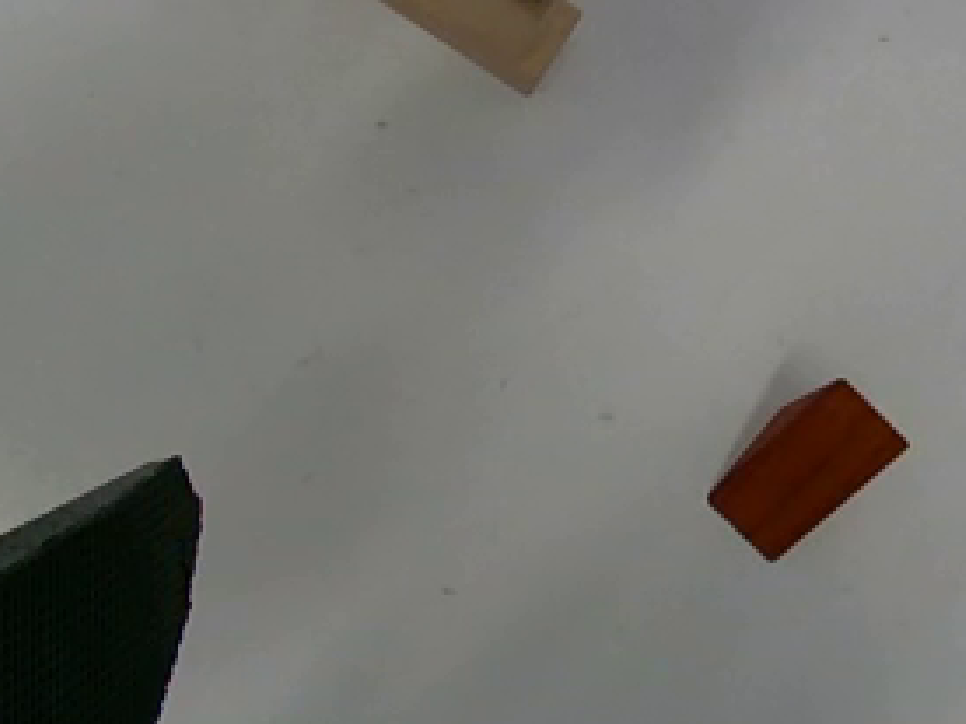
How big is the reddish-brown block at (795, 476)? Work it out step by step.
Physical size ≈ 5.8 cm
Edge pixels: (742, 530), (871, 402)
Apparent size = √((871 − 742)² + (530 − 402)²) = 182 px
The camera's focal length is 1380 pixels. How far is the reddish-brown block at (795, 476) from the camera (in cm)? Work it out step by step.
Distance = focal length × physical size ÷ apparent size = 1380 × 5.8 ÷ 182 = 44.0 cm
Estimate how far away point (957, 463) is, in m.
0.46
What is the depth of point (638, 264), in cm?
43.8
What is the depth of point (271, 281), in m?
0.40
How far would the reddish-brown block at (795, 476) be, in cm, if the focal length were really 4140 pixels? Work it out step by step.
Distance = focal length × physical size ÷ apparent size = 4140 × 5.8 ÷ 182 = 131.9 cm
